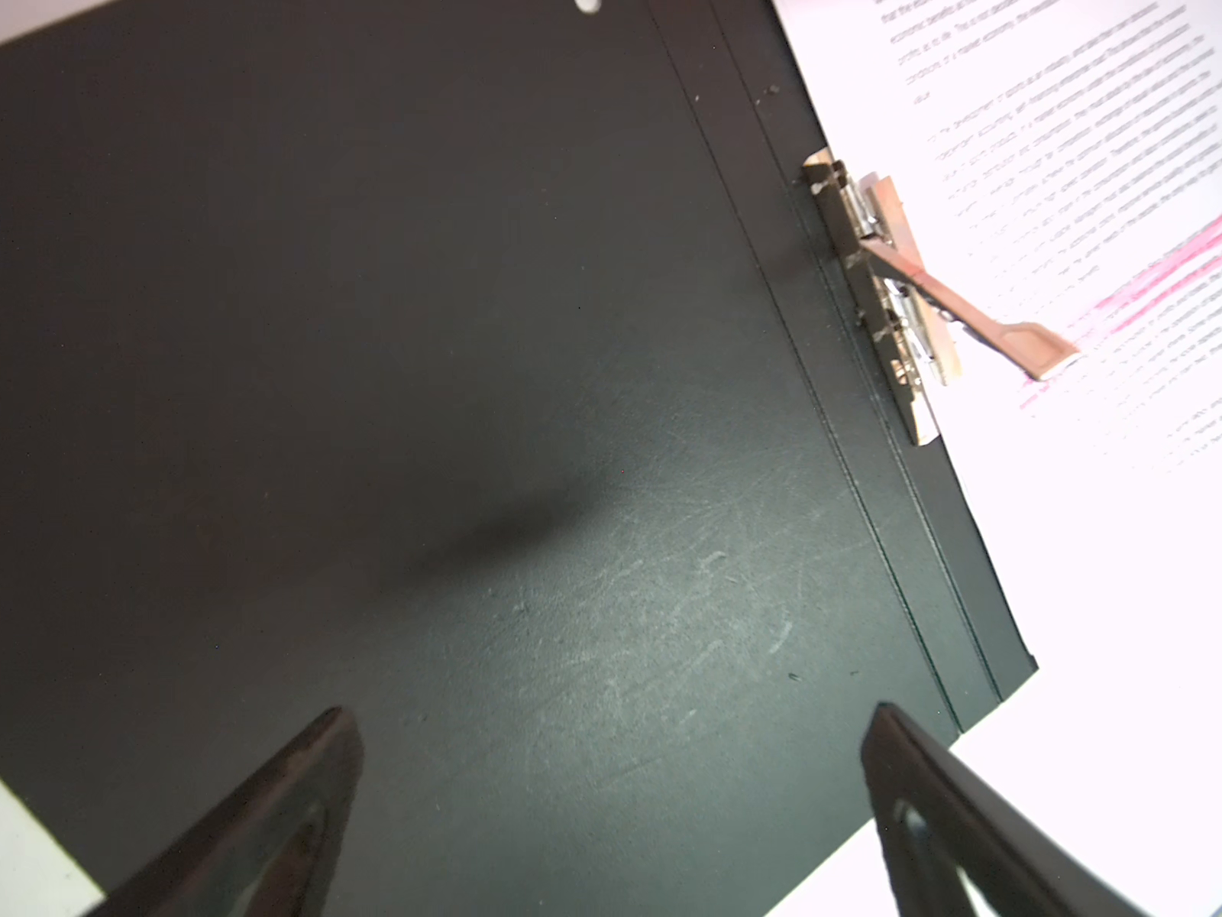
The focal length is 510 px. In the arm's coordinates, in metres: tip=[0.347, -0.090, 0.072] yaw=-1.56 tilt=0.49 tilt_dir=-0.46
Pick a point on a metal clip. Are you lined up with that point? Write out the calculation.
Metal clip: at (890, 310)
Spot straight below the gripper: (548, 625)
Error right in the picture ~ 0.116 m
Error up in the picture ~ 0.092 m
Picture right, in the arm's axes = (cos(yaw), sin(yaw)) = (cos(-1.56), sin(-1.56)) = (0.011, -1.000)
Picture up, in the arm's axes = (-sin(yaw), cos(yaw)) = (1.000, 0.011)
Move = error right * picture right + error up * picture up = 0.116 * (0.011, -1.000) + 0.092 * (1.000, 0.011) = (0.093, -0.115) m
Goal = tip + move = (0.347, -0.090) + (0.093, -0.115) = (0.440, -0.205) m
Distance to move = sqrt(0.093**2 + (-0.115)**2) = 0.148 m
Lined up (within 0.02 m)? 0.148 >= 0.02, so no
